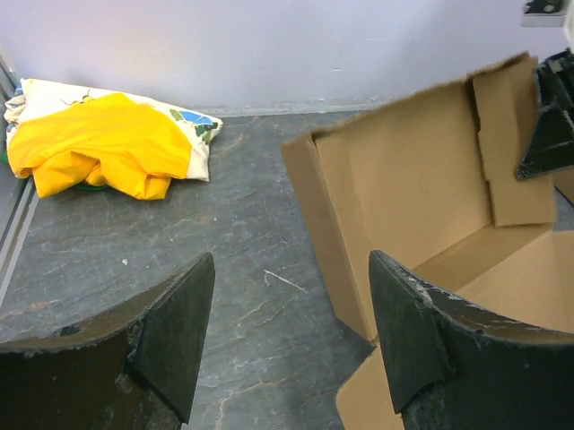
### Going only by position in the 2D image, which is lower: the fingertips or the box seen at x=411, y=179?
The fingertips.

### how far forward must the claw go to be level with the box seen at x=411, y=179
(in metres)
0.185 metres.

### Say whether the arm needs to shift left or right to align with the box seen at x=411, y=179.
Right.

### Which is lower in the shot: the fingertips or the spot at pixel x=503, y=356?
The spot at pixel x=503, y=356.

